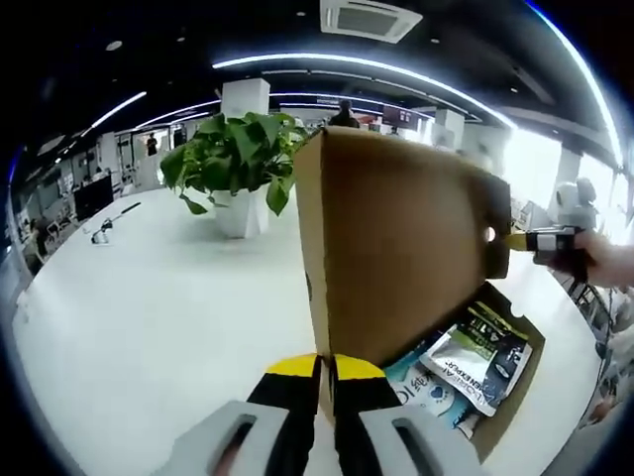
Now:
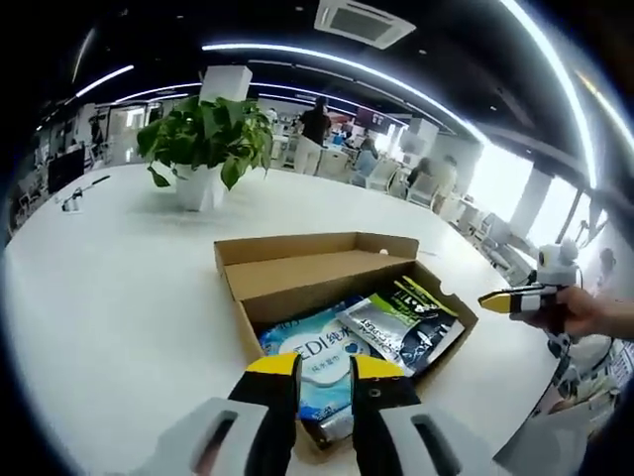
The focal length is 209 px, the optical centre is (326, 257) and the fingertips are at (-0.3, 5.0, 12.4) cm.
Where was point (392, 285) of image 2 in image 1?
[467, 313]
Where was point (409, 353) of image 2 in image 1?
[491, 390]
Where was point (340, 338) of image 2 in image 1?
[425, 383]
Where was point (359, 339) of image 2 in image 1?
[443, 382]
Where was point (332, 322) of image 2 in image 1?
[415, 367]
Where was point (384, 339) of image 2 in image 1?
[467, 379]
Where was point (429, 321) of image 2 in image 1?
[503, 349]
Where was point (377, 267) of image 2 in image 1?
[452, 294]
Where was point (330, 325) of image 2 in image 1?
[413, 370]
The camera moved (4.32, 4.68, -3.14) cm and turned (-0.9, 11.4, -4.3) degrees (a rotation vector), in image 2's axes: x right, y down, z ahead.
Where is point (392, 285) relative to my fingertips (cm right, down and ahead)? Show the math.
Match in image 1: (467, 313)
Lens distortion: too large to triangulate
Depth by eye ≈ 31.3 cm
Right of the camera ≈ 10.4 cm
Down from the camera ≈ 4.3 cm
From the fingertips = (right, down, depth) - fingertips = (10.4, 4.3, 31.3) - (-0.3, 5.0, 12.4) = (10.7, -0.7, 18.9) cm
Between the fingers? no
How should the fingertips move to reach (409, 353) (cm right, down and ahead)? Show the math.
Match in image 1: (491, 390)
Lens distortion: too large to triangulate
Depth by eye ≈ 20.3 cm
Right of the camera ≈ 9.3 cm
Down from the camera ≈ 10.7 cm
From the fingertips = (right, down, depth) - fingertips = (9.3, 10.7, 20.3) - (-0.3, 5.0, 12.4) = (9.6, 5.7, 7.9) cm
Between the fingers? no
